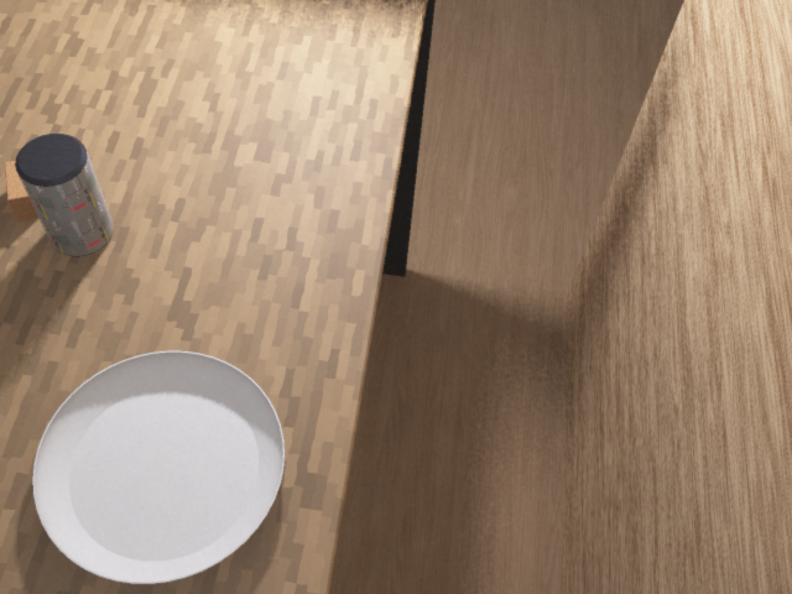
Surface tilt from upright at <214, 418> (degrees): 90 deg
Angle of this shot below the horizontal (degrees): 57 deg
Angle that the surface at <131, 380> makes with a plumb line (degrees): 58 deg
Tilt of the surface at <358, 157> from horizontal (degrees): 0 deg
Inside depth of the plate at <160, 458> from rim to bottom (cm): 2.3 centimeters
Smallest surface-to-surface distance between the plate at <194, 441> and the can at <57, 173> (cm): 14.9 centimeters
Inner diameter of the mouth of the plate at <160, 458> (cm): 21.4 centimeters
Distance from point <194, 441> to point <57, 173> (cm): 28.0 centimeters
